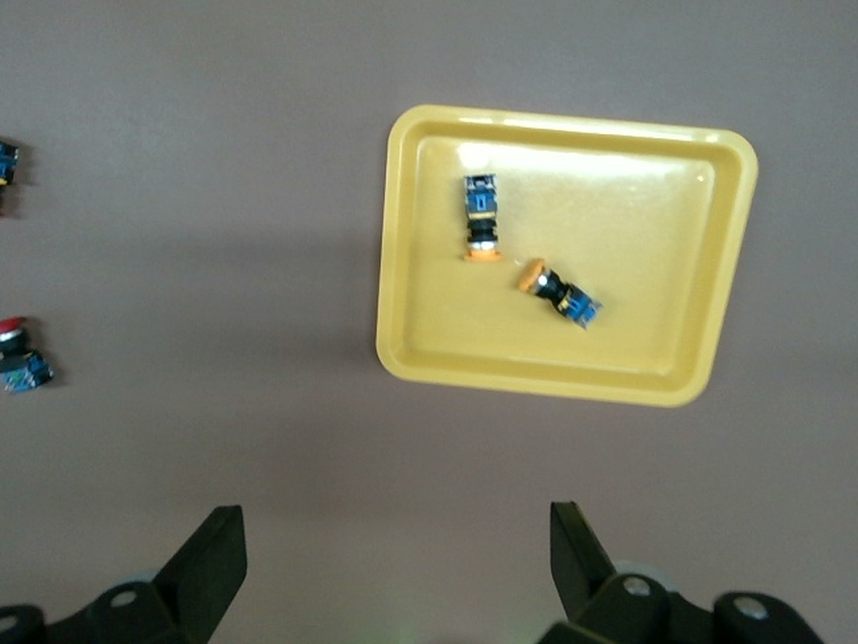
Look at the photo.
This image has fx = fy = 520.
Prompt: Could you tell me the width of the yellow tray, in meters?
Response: 0.335 m

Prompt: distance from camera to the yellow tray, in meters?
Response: 0.502 m

